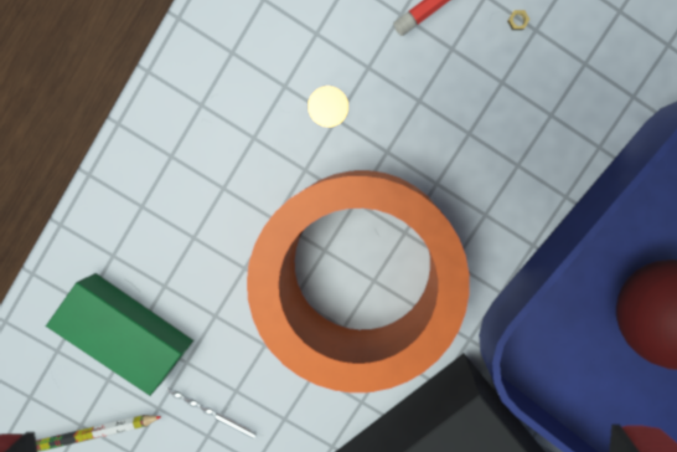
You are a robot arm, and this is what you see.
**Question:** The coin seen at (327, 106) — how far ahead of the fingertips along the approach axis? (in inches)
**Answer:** 8.3 in forward.

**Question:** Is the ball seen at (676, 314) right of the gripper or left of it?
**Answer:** Right, that's it.

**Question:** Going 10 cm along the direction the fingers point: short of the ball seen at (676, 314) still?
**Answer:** yes

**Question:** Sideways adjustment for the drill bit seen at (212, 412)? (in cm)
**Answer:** It's 8.8 cm left.

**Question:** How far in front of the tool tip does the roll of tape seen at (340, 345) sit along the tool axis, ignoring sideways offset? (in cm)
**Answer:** 17.7 cm more.

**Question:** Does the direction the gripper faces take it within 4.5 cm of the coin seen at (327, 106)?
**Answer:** no

